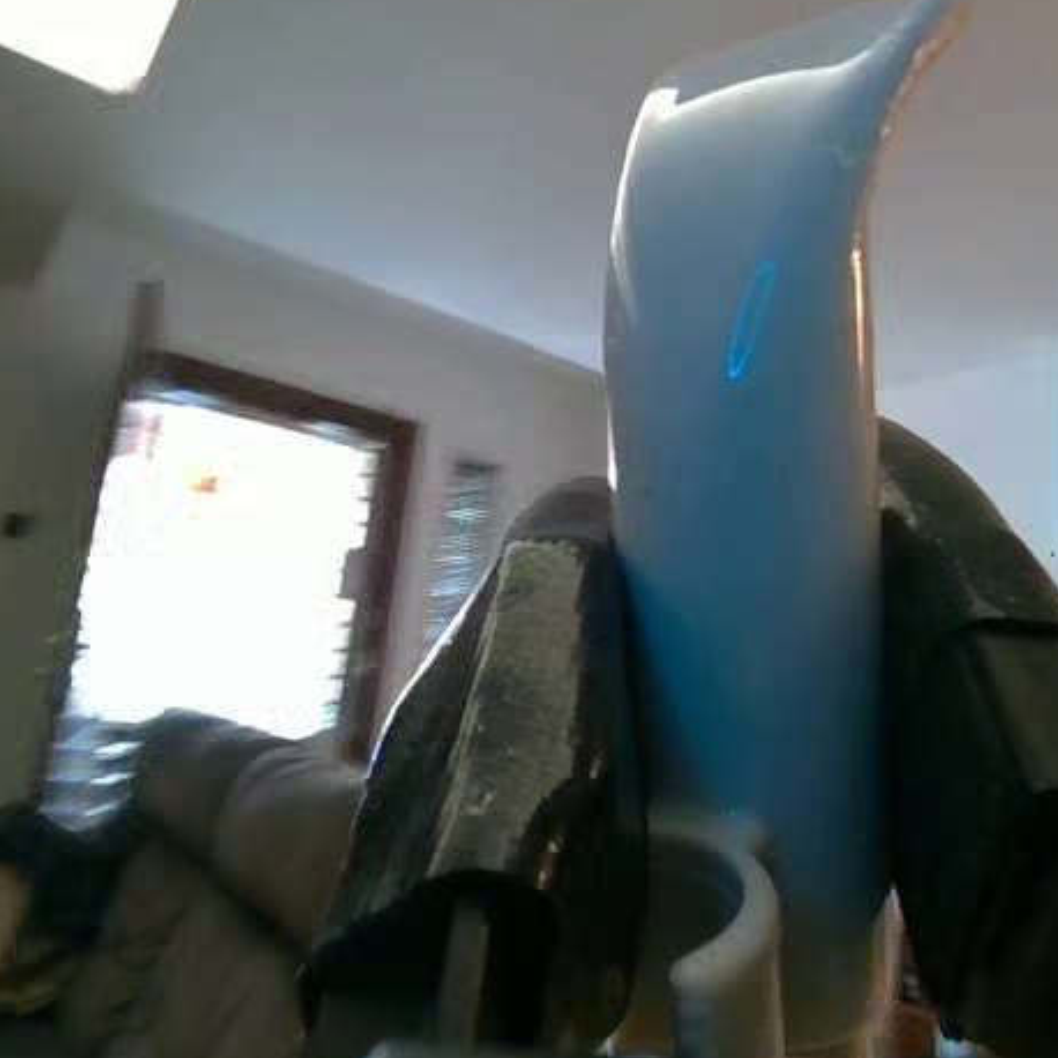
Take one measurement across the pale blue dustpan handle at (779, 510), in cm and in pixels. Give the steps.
Real size ~ 1.9 cm
Endpoints: (615, 498), (880, 518)
Apparent size = sqrt((880 - 615)**2 + (518 - 498)**2) = 266 px
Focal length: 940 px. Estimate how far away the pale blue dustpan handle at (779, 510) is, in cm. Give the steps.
Depth = focal length * real size / apparent size = 940 * 1.9 / 266 = 6.7 cm
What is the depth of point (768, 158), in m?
0.066
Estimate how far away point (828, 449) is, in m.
0.064
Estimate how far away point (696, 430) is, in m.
0.066
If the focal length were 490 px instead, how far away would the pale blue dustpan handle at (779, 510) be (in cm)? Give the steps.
Depth = focal length * real size / apparent size = 490 * 1.9 / 266 = 3.5 cm
